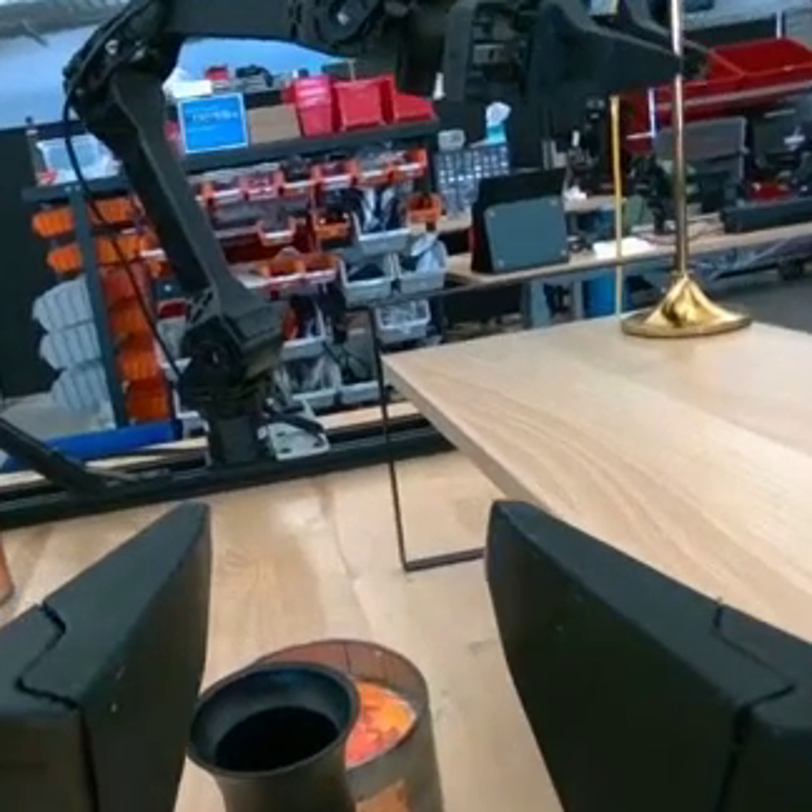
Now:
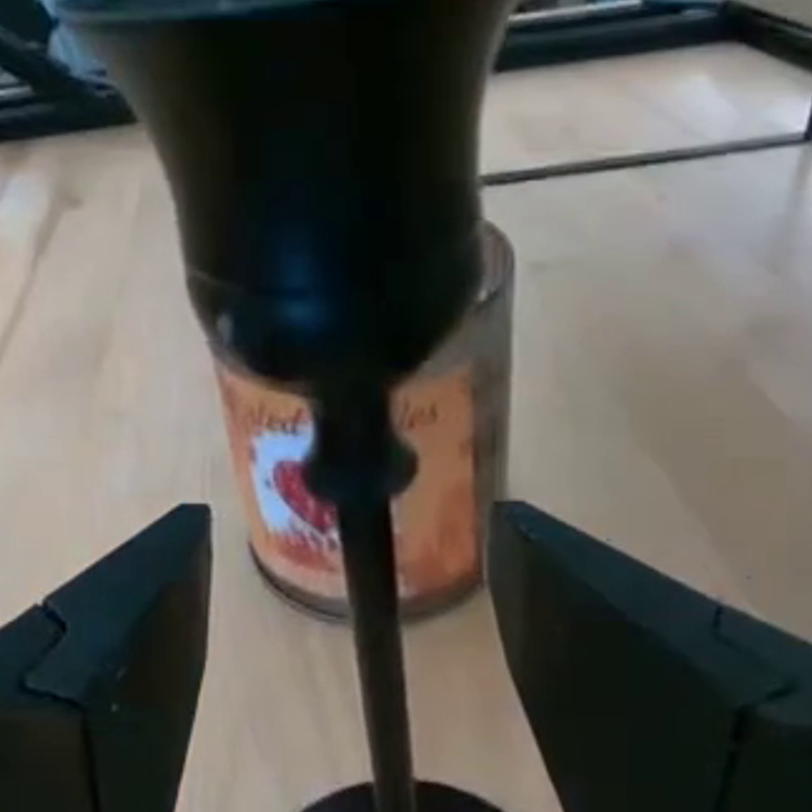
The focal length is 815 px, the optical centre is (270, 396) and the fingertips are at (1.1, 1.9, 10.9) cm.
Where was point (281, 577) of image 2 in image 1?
out of view
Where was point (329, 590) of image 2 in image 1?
out of view
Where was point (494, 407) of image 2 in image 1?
[427, 808]
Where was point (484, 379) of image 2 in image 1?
[415, 789]
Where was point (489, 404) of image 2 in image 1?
[422, 807]
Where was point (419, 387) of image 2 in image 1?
[368, 801]
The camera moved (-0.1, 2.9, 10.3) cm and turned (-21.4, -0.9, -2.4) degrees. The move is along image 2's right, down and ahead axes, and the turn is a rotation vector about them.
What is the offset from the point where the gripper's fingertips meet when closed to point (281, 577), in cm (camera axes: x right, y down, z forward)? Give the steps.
Match in image 1: out of view, so can't triangulate
Depth ≈ 22.1 cm
Right of the camera = (x - centre x) × depth / focal length = (281 - 270) × 22.1 / 815 = 0.3 cm
Down from the camera = (y - centre y) × depth / focal length = (577 - 396) × 22.1 / 815 = 4.9 cm
Offset = (right, down, depth) - fingertips = (0.3, 4.9, 22.1) - (1.1, 1.9, 10.9) = (-0.8, 3.0, 11.2) cm
Would the fingertips close on that exact spot? no
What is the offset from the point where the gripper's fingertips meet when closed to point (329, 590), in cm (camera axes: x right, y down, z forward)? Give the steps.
Match in image 1: out of view, so can't triangulate
Depth ≈ 21.4 cm
Right of the camera = (x - centre x) × depth / focal length = (329 - 270) × 21.4 / 815 = 1.5 cm
Down from the camera = (y - centre y) × depth / focal length = (590 - 396) × 21.4 / 815 = 5.1 cm
Offset = (right, down, depth) - fingertips = (1.5, 5.1, 21.4) - (1.1, 1.9, 10.9) = (0.4, 3.2, 10.5) cm
Would the fingertips close on that exact spot? no
